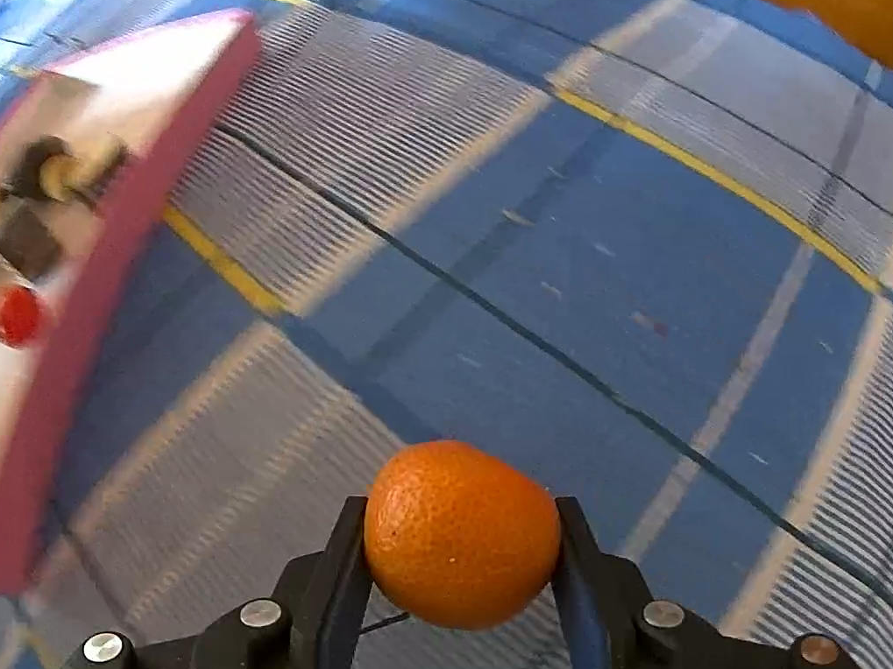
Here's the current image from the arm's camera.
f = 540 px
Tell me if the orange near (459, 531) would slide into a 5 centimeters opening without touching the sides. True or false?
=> True
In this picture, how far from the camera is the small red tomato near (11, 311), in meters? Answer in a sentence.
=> Seen from the camera, the small red tomato near (11, 311) lies at a depth of 0.163 meters.
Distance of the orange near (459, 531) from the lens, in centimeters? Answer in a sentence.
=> Measured from the camera, the orange near (459, 531) is 9.3 centimeters away.
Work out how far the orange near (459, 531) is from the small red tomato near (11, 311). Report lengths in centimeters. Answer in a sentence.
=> The estimated distance from the small red tomato near (11, 311) to the orange near (459, 531) is 20.3 centimeters.
